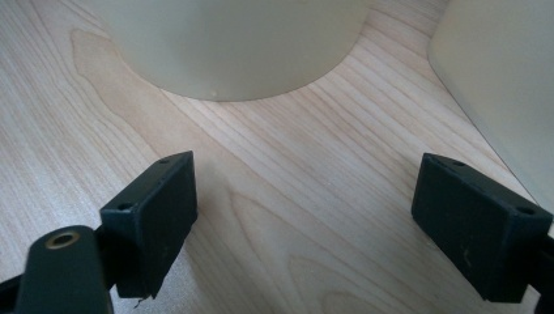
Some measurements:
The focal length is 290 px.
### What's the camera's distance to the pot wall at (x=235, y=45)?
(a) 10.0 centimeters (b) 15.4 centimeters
(a)

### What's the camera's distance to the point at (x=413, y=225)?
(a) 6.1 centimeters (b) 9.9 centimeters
(b)

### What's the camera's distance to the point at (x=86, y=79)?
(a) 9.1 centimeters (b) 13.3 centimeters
(b)

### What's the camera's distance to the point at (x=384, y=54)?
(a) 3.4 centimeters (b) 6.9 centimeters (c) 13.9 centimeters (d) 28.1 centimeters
(c)

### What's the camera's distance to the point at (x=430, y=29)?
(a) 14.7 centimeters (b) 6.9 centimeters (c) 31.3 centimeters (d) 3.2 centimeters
(a)

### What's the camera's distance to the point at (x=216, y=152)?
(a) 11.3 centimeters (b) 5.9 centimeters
(a)

